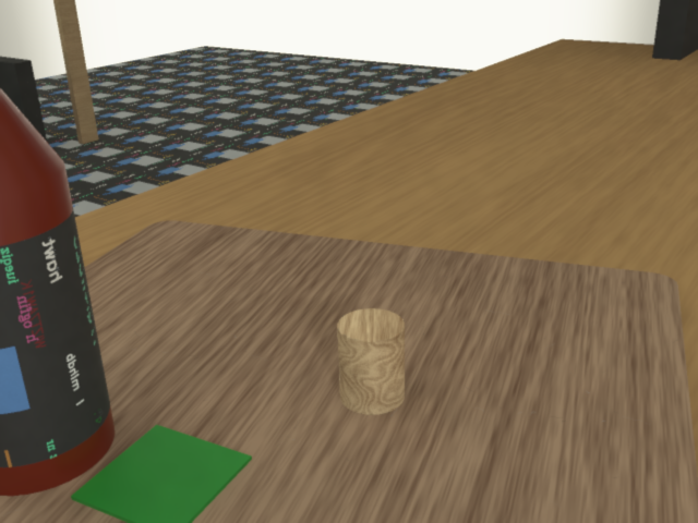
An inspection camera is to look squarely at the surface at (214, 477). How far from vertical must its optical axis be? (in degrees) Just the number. 0
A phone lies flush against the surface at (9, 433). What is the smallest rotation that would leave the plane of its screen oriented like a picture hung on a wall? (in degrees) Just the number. 0
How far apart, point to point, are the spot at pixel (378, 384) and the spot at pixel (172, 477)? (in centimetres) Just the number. 10.1
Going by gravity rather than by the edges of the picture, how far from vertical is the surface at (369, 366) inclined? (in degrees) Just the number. 0
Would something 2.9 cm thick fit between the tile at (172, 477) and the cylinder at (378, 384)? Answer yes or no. yes
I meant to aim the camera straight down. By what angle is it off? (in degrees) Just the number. 66
